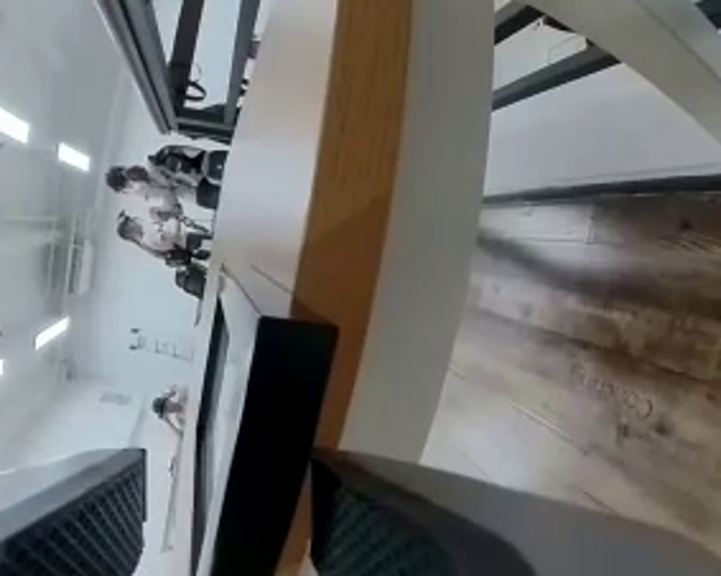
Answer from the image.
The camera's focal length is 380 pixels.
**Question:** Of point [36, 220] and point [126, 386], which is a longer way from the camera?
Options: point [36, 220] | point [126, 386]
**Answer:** point [126, 386]

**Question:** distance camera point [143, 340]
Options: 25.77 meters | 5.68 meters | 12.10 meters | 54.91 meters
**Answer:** 5.68 meters

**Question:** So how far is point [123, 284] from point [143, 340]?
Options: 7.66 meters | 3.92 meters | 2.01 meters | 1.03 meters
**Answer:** 1.03 meters

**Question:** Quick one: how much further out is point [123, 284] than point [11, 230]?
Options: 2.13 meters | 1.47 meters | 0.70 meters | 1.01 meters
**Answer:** 2.13 meters

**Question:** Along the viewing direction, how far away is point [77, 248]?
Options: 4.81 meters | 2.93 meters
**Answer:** 4.81 meters

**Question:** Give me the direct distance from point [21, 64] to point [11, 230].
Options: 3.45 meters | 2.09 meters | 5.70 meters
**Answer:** 2.09 meters

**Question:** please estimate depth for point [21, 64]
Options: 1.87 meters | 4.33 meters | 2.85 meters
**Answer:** 2.85 meters

